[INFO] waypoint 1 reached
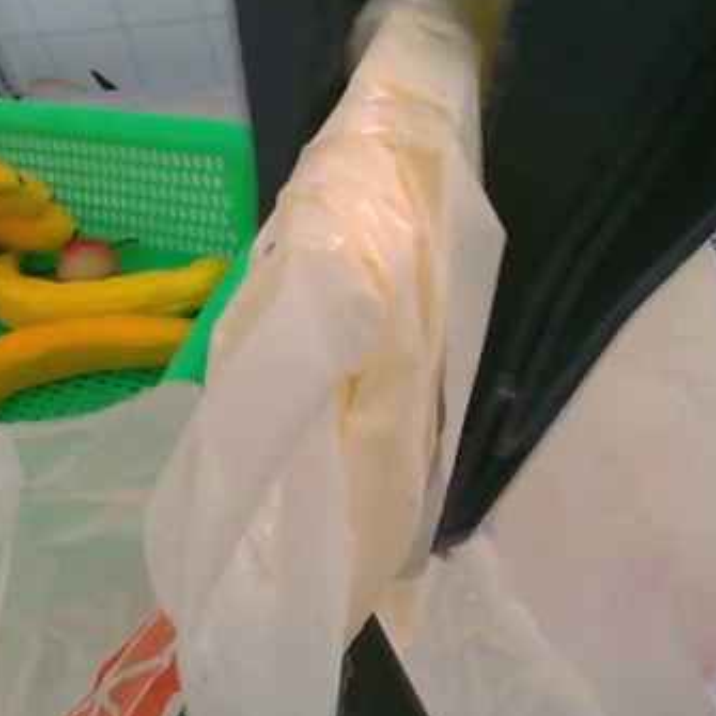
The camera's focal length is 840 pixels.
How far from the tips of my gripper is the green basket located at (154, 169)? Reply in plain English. Distance is 42.9 centimeters.
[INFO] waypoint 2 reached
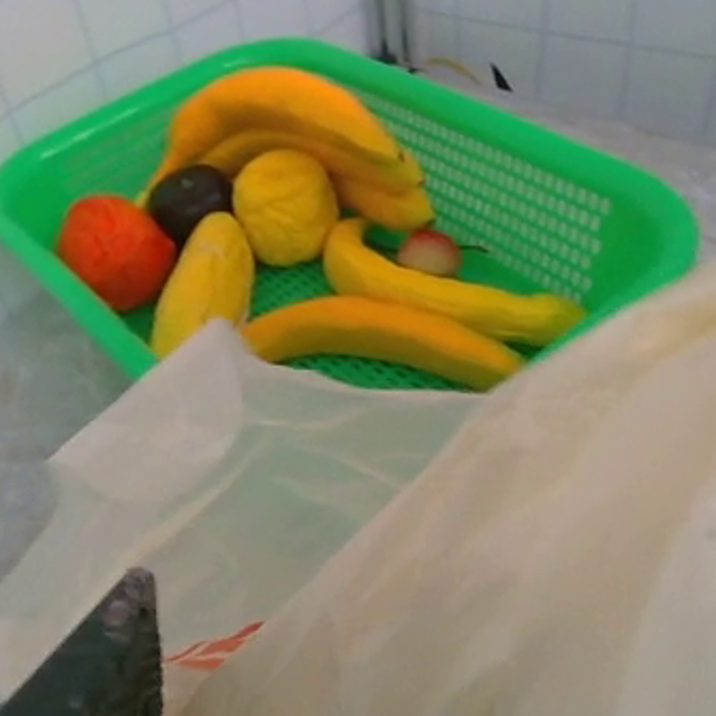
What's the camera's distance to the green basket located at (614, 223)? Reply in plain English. The camera is 43.4 centimeters from the green basket located at (614, 223).
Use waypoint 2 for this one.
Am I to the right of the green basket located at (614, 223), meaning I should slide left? No.
